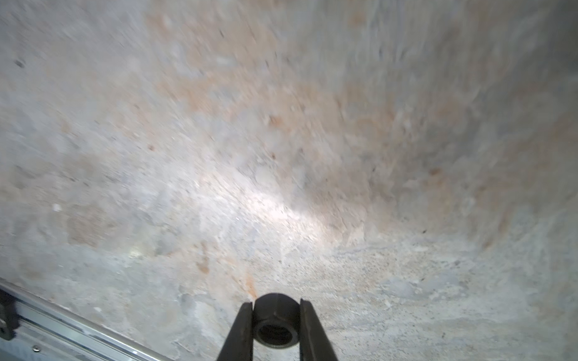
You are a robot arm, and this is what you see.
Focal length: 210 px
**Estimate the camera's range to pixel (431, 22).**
Approximately 10 cm

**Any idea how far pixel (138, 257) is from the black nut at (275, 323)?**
Approximately 15 cm

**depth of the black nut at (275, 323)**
Approximately 8 cm

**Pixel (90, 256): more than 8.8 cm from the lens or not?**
Yep

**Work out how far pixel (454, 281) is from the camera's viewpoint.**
Approximately 14 cm

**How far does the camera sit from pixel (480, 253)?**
Approximately 13 cm

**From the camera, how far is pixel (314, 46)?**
Approximately 11 cm

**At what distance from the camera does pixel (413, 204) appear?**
Approximately 13 cm

